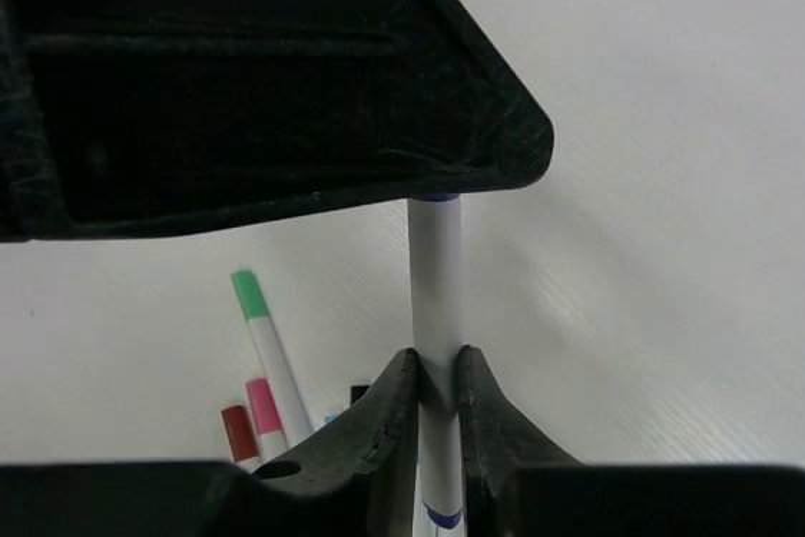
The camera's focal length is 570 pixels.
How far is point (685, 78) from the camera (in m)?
0.303
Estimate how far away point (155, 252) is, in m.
0.340
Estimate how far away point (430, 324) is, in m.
0.136
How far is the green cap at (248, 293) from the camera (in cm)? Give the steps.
True size ≈ 2.9 cm
Edge pixels: (240, 271), (257, 317)
Size in the image = √((257 - 240)² + (317 - 271)²) = 49 px
Distance = focal length × true size / size in the image = 570 × 2.9 / 49 = 33.7 cm
